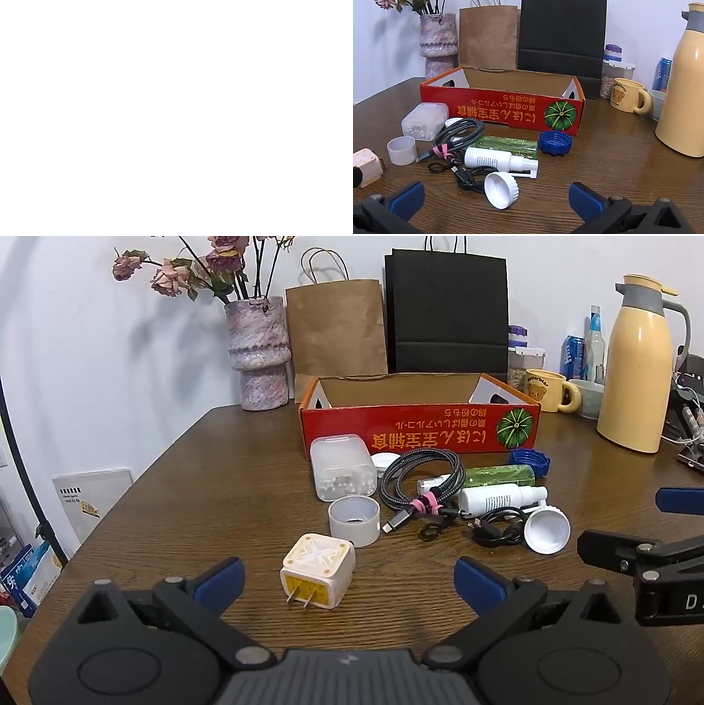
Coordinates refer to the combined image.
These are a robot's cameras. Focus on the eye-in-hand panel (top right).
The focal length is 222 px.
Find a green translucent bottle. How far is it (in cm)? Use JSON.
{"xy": [507, 146], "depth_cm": 31.9}
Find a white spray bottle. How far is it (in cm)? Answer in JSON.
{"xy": [497, 159], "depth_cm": 29.2}
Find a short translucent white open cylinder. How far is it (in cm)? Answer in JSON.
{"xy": [402, 150], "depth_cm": 30.0}
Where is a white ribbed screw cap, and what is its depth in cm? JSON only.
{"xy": [502, 190], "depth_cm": 24.4}
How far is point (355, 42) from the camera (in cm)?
87.7
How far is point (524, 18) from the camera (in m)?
0.596
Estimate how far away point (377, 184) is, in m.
0.267
